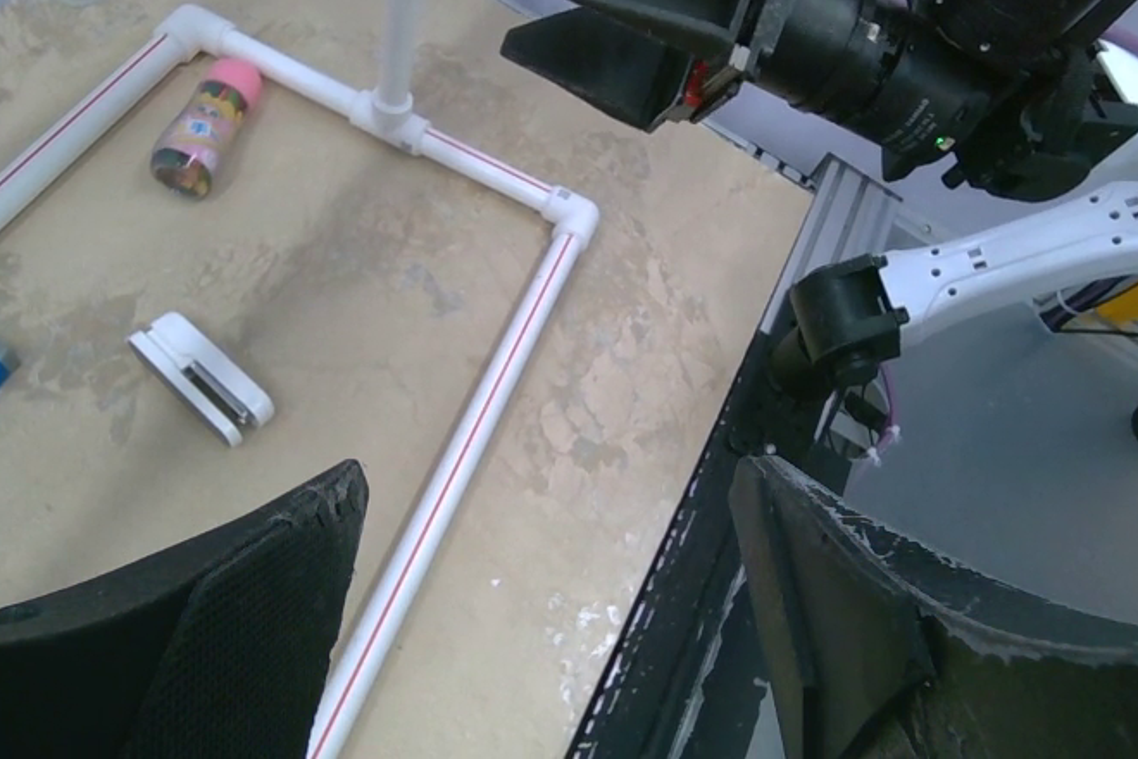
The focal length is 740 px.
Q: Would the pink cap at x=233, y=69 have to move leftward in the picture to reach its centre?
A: no
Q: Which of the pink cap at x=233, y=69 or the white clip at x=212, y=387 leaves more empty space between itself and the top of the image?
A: the white clip
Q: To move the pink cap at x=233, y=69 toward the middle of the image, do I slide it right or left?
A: right
